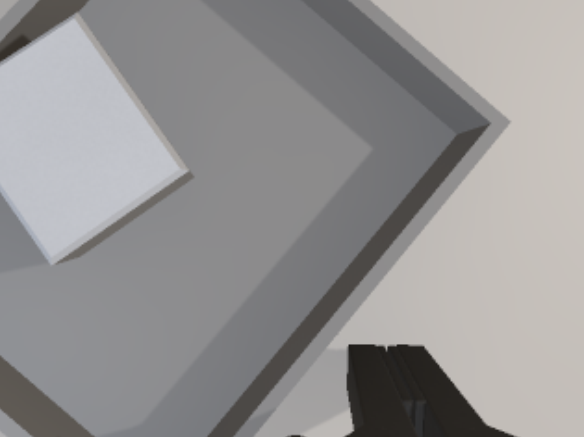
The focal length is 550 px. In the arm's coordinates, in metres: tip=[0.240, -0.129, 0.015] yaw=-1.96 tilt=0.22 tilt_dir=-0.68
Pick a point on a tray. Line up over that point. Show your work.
Tray: pixel (212, 263)
Where the gripper would land: (376, 359)
Offset right in the image ≈ -0.038 m
Offset up in the image ≈ 0.022 m
Image right, in the arm's axes = (cos(yaw), sin(yaw)) = (cos(-1.96), sin(-1.96)) = (-0.379, -0.925)
Image up, in the arm's axes = (-sin(yaw), cos(yaw)) = (0.925, -0.379)
Move = offset right * image right + offset up * image up = -0.038 * (-0.379, -0.925) + 0.022 * (0.925, -0.379) = (0.035, 0.027) m
Target = tip + move = (0.240, -0.129) + (0.035, 0.027) = (0.275, -0.102) m
Length of the move = sqrt(0.035^2 + 0.027^2) = 0.044 m
Already lined up (within 0.02 m)? 0.044 >= 0.02, so no
